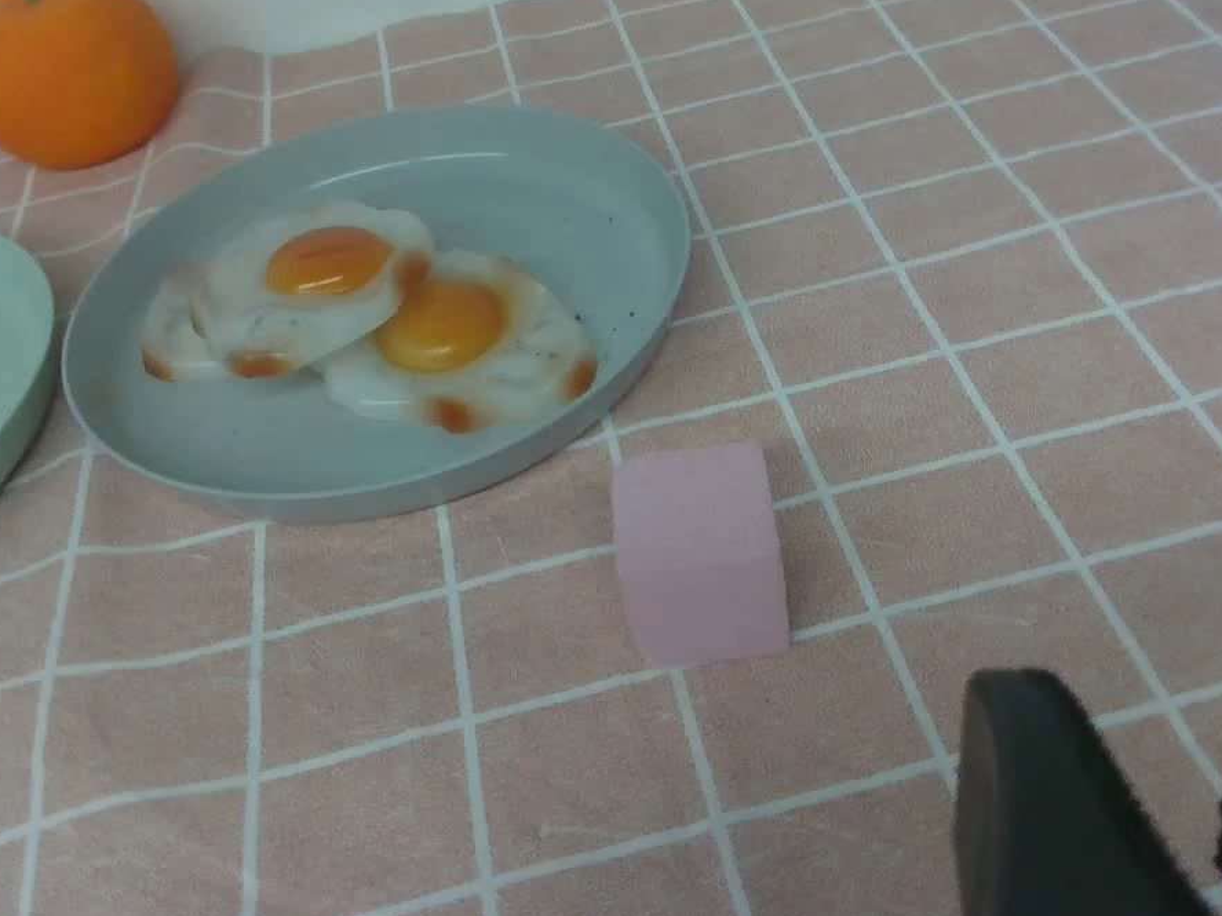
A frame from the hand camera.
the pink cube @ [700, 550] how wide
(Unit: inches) 1.4 in
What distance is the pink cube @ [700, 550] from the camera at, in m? 0.265 m
